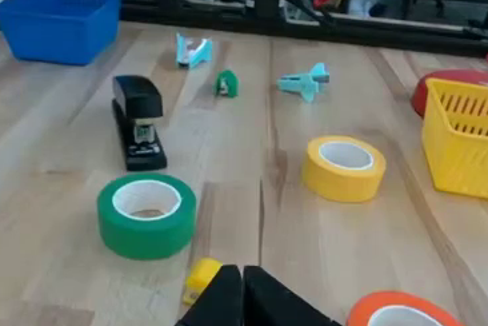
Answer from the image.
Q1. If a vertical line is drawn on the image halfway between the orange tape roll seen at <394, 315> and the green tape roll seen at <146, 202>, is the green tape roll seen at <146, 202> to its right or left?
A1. left

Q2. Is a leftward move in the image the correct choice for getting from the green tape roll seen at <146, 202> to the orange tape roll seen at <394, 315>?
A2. no

